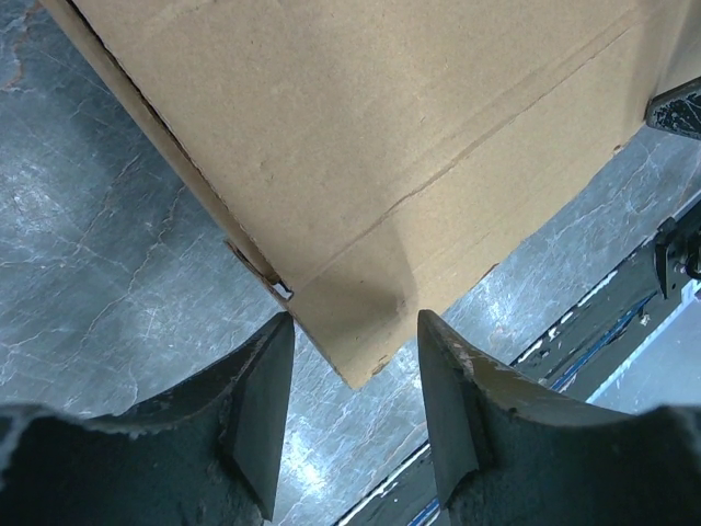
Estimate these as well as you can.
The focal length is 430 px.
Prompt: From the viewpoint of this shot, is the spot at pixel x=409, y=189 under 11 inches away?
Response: yes

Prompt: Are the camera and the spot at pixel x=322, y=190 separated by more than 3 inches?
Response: yes

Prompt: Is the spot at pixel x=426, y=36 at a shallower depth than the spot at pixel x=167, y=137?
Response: no

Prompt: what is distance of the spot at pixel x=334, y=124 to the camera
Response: The camera is 4.4 inches from the spot at pixel x=334, y=124.

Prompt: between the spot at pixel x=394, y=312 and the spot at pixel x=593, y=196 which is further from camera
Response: That's the spot at pixel x=593, y=196.

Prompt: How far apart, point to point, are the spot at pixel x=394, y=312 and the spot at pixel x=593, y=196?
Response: 8.9 inches or so.

